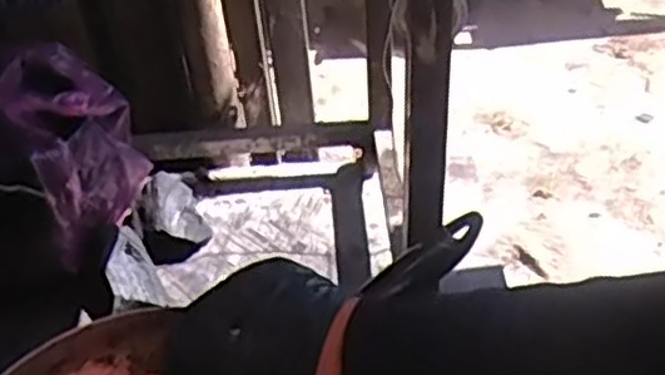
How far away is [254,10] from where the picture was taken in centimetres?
111.0

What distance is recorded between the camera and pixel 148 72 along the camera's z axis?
45.30 inches

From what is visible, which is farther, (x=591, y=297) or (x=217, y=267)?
(x=217, y=267)

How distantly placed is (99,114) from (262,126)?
0.827 feet

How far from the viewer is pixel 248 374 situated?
467 mm

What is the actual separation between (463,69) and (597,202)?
1.316 feet

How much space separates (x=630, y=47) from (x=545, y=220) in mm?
604

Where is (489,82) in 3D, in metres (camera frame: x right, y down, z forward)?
(0.297, -0.200, 1.616)

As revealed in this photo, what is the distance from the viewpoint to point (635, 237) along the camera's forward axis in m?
1.305

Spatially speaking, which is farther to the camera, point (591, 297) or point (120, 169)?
point (120, 169)

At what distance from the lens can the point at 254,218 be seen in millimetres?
1138

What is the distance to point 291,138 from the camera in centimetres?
115.1

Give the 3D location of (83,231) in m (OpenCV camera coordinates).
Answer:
(-0.291, 0.051, 0.999)

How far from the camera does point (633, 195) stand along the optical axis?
1390 millimetres

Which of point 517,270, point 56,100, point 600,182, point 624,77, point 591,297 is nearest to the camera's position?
point 591,297

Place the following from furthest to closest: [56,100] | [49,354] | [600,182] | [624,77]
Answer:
[624,77] > [600,182] > [56,100] > [49,354]

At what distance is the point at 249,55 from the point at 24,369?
59.0cm

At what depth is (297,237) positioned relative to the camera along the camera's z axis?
1103mm

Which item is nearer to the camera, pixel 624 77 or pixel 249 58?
pixel 249 58

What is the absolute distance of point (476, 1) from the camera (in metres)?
1.886

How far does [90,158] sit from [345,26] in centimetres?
101.2

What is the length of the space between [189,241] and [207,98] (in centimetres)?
21.0

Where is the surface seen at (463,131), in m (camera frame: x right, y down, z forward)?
(0.240, -0.103, 1.552)
